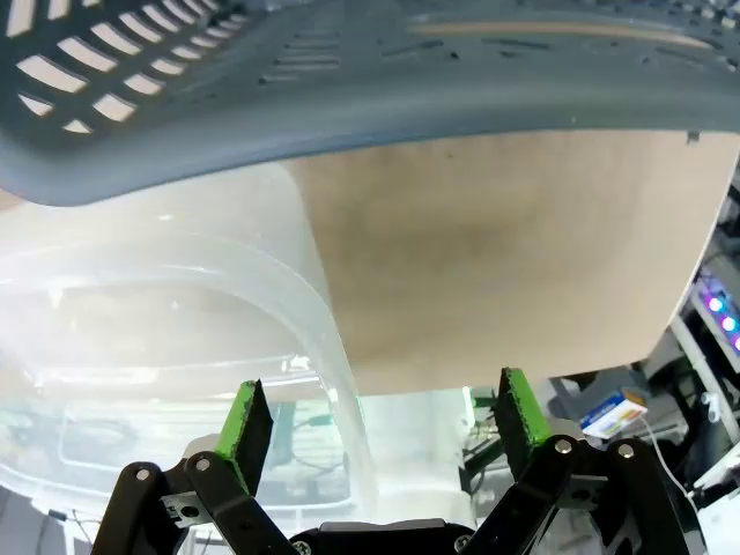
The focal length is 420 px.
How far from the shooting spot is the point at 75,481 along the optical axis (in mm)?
246

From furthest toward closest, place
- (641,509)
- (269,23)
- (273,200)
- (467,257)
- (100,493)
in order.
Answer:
(100,493), (467,257), (273,200), (269,23), (641,509)

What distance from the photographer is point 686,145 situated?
0.168m

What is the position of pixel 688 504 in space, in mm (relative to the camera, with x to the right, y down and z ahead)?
(1126, 775, 1025)

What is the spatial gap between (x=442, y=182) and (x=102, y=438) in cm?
33.1

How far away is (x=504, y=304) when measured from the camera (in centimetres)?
23.7

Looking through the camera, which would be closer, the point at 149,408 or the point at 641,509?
the point at 641,509

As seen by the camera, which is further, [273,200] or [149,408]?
[149,408]

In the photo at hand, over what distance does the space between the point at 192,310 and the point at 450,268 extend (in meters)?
0.147

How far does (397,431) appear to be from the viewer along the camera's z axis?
381mm

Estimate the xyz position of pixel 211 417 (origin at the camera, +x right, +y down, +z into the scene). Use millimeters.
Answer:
(-124, 103, 301)

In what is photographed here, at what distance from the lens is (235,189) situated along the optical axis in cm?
17.9

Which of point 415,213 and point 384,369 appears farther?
point 384,369

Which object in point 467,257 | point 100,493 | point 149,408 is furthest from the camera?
point 149,408

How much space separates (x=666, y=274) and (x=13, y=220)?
0.405m

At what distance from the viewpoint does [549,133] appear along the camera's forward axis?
16.8 centimetres

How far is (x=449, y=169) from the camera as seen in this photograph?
0.179m

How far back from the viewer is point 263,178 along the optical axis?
0.178 metres

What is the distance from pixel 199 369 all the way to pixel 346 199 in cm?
16.2

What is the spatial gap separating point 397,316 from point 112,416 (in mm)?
261

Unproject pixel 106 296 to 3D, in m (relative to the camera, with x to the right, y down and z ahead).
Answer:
(-0.158, 0.006, 0.217)

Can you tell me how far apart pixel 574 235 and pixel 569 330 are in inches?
3.11

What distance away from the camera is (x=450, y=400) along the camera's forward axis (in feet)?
1.347
